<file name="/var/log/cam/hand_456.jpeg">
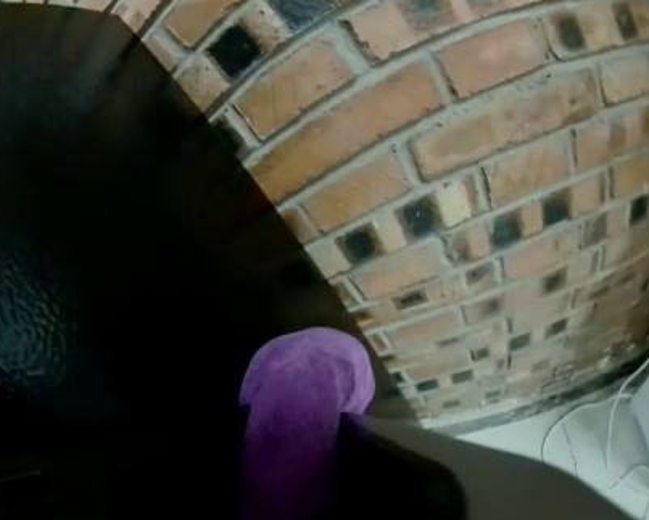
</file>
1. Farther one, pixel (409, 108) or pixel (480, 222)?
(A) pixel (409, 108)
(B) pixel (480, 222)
(B)
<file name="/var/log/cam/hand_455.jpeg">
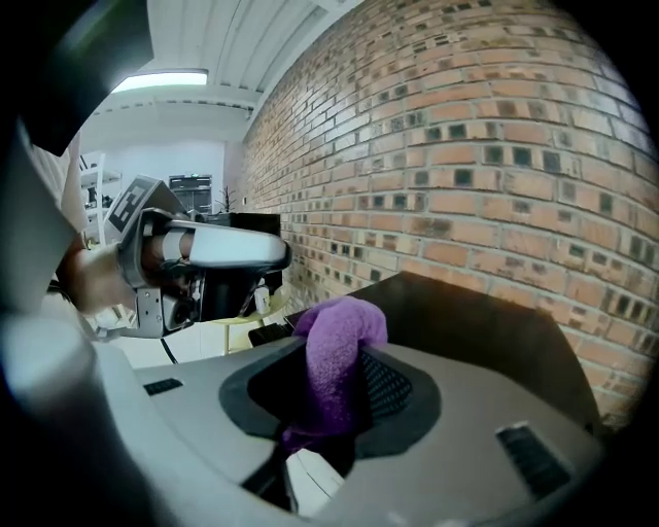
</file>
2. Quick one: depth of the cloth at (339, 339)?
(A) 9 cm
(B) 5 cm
(A)
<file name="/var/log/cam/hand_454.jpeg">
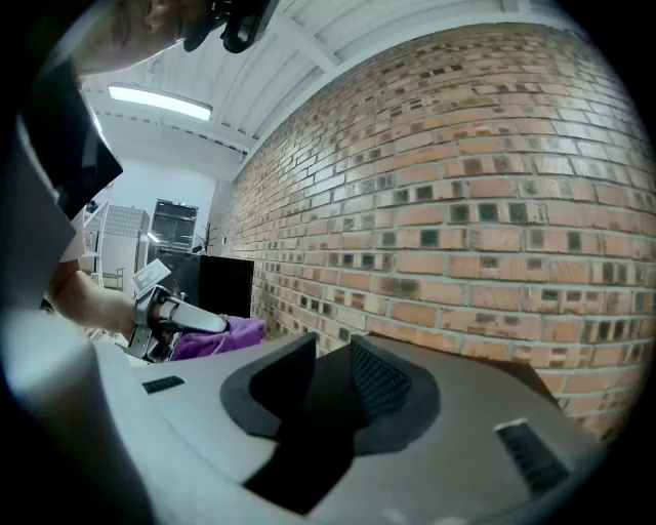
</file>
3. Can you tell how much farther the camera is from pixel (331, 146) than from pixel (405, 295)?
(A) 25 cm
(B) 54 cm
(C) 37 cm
(A)
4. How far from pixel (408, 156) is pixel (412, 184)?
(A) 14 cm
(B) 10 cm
(B)
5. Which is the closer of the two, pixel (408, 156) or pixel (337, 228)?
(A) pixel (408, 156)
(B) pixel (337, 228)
(A)
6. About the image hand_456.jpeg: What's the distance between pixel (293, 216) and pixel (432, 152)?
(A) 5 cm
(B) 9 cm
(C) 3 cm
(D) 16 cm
(D)
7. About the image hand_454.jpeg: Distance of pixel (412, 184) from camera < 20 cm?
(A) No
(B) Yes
(A)
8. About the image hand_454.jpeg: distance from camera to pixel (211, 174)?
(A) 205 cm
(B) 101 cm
(A)
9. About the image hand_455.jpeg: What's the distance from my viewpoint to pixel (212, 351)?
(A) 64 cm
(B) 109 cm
(B)
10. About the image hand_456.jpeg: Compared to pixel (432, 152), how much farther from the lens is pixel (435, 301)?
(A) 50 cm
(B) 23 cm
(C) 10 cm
(C)
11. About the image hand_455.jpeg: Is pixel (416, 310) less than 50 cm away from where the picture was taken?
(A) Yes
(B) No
(A)
